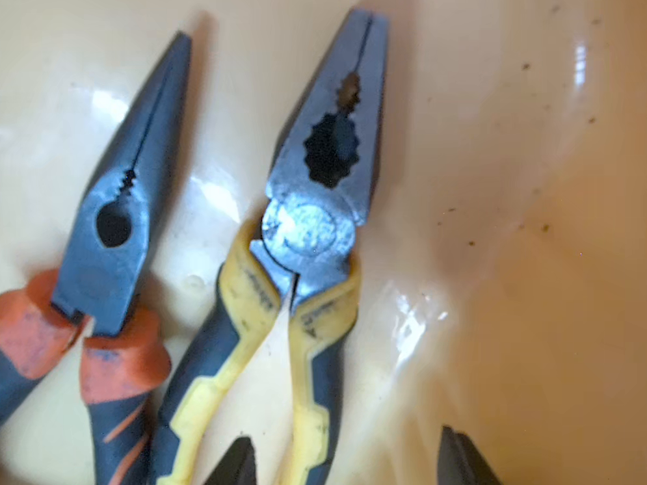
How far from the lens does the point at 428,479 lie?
0.363 feet

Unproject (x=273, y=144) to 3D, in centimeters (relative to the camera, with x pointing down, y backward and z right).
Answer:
(-2.3, -10.9, -1.2)

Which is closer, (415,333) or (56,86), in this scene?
(56,86)

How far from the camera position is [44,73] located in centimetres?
10.3

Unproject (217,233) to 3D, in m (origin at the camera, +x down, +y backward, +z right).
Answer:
(-0.003, -0.120, -0.028)

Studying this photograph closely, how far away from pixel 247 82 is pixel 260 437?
10.5 cm

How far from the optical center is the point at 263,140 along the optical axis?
10.8 centimetres

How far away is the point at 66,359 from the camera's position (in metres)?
0.139

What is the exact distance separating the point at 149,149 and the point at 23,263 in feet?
0.191

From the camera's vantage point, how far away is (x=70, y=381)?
0.143 metres

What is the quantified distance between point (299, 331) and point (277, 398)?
0.046 m

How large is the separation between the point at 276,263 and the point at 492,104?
2.47 inches

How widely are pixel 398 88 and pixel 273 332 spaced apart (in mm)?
73

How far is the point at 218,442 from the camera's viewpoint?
0.496 ft

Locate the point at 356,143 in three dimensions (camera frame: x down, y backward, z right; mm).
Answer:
(-19, -89, 7)

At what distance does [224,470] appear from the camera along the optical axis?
86 mm

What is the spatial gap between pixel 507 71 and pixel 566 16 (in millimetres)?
16

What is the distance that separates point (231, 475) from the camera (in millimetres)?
84

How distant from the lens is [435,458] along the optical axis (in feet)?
0.362

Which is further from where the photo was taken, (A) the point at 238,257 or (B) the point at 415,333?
(B) the point at 415,333

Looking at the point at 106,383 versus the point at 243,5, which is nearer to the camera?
the point at 243,5
